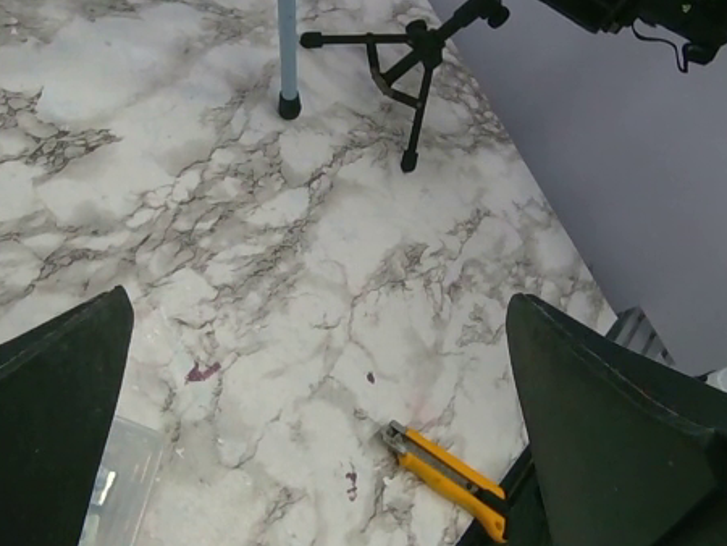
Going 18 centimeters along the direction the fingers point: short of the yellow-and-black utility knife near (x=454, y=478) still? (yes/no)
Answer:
No
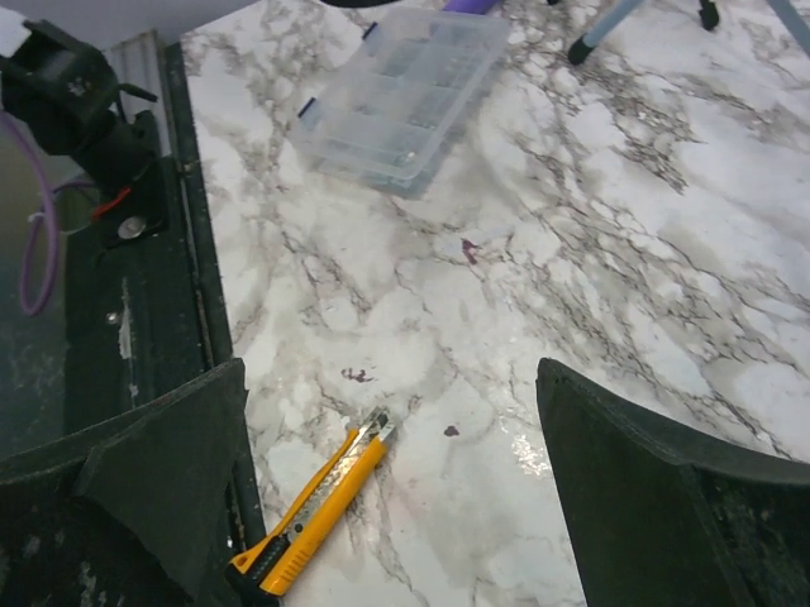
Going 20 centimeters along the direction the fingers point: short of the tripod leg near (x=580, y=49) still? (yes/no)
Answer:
Yes
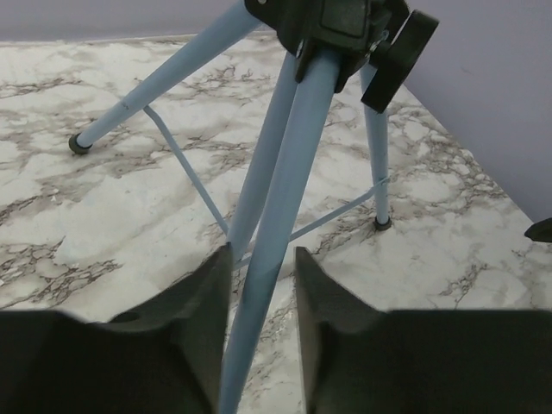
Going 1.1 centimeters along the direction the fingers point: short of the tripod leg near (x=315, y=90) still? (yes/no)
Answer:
Yes
